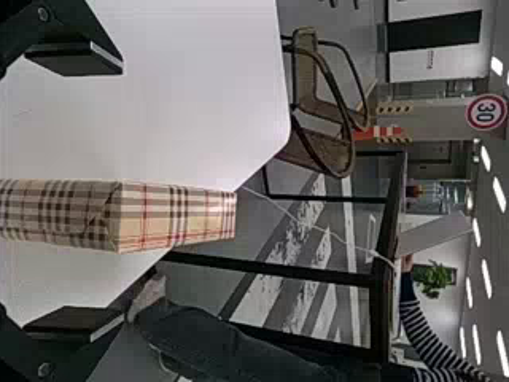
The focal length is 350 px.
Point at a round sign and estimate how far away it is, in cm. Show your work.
Pixel: (487, 113)
Endpoints: (487, 94), (487, 129)
Span in pixels = 129 − 94 = 35 px
Actual span ≈ 42.8 cm
Distance from the camera = focal length × actual span ÷ span in pixels = 350 × 42.8 ÷ 35 = 428.0 cm
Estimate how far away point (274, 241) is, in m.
2.606
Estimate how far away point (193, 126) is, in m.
0.371
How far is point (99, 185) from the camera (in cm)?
15.3
